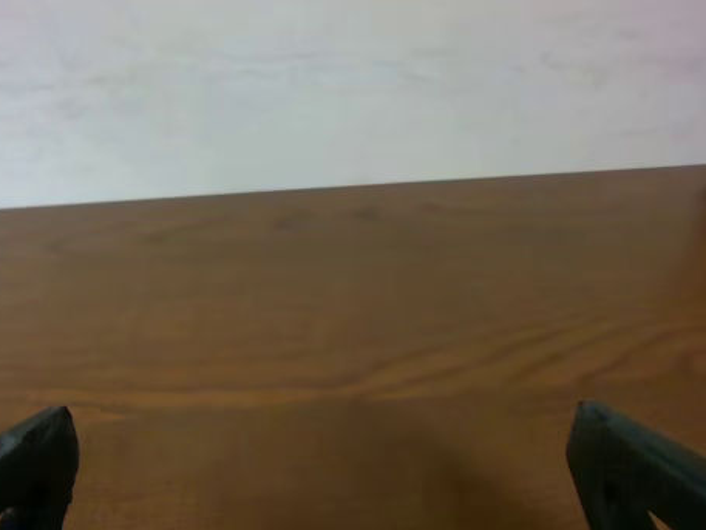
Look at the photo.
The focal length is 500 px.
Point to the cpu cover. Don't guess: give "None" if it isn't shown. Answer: None
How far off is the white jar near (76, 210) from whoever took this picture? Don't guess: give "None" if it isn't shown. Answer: None
